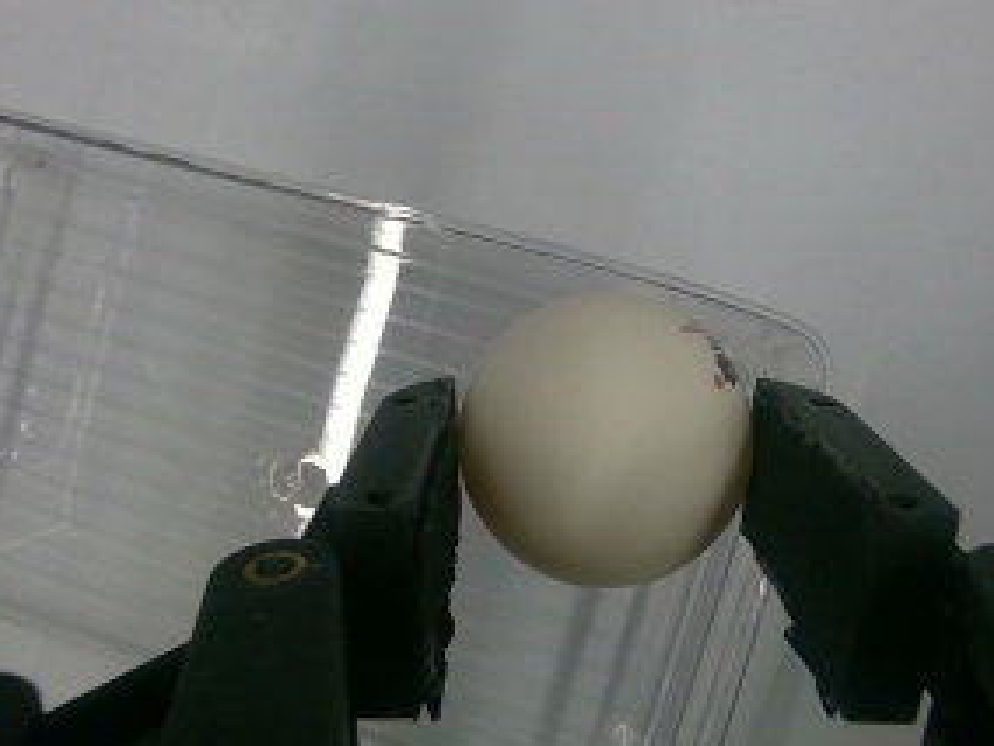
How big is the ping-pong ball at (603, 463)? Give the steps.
Physical span ≈ 3.4 cm
Edge pixels: (603, 295), (603, 586)
Span in the image = 586 - 295 = 291 px
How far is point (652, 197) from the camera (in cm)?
22.7
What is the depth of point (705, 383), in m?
0.087
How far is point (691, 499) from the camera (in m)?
0.083
